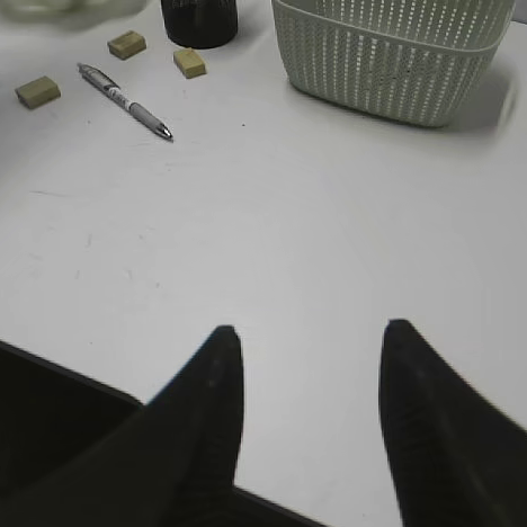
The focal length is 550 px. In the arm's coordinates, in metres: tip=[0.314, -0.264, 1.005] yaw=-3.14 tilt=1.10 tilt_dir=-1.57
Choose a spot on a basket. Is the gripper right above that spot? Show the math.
Basket: pixel (391, 46)
Spot straight below the gripper: below the image
Offset right in the image ≈ 0.070 m
Offset up in the image ≈ 0.353 m
Image right, in the arm's axes = (cos(yaw), sin(yaw)) = (cos(-3.14), sin(-3.14)) = (-1.000, -0.002)
Image up, in the arm's axes = (-sin(yaw), cos(yaw)) = (0.002, -1.000)
Move = offset right * image right + offset up * image up = 0.070 * (-1.000, -0.002) + 0.353 * (0.002, -1.000) = (-0.069, -0.353) m
New position = tip + move = (0.314, -0.264) + (-0.069, -0.353) = (0.245, -0.617) m
Length of the move = sqrt((-0.069)^2 + (-0.353)^2) = 0.360 m
Lined up (within 0.02 m)? 0.360 >= 0.02, so no
